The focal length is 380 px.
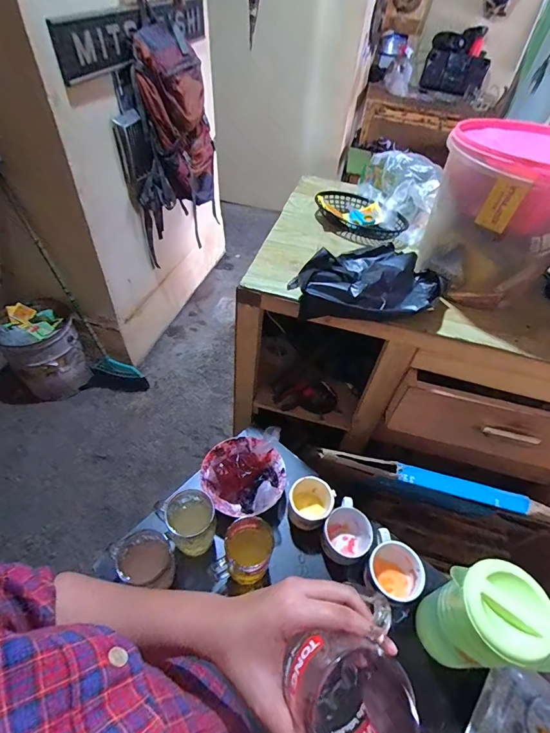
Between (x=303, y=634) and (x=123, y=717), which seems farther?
(x=303, y=634)

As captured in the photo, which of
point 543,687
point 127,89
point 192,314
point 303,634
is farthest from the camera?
point 192,314

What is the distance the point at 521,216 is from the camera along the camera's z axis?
56.8cm

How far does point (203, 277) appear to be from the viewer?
2.52 metres

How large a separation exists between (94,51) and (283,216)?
1.20 meters

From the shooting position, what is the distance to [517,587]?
0.47 m

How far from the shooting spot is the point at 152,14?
1611 mm

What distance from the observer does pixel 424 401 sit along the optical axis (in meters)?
0.70

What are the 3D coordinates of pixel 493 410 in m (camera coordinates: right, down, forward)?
(0.396, 0.080, 0.682)

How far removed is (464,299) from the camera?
0.67 meters

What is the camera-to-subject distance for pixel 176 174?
162.6 centimetres

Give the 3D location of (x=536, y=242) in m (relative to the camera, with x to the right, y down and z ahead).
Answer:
(0.396, -0.188, 0.570)

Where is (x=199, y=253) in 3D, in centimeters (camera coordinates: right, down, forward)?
(-47.5, -71.5, 237.9)

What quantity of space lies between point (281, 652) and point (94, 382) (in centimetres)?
182.6

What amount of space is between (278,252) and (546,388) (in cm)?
55.3

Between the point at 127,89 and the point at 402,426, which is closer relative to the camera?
the point at 402,426

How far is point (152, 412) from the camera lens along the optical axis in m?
1.77

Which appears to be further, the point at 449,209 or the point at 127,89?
the point at 127,89

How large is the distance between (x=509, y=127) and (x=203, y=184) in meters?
1.41

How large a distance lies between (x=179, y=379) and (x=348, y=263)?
138.6 cm

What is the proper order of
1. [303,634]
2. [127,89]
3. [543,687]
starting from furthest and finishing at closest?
1. [127,89]
2. [543,687]
3. [303,634]

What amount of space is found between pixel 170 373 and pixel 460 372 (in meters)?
1.53

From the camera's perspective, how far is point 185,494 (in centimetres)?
61.0
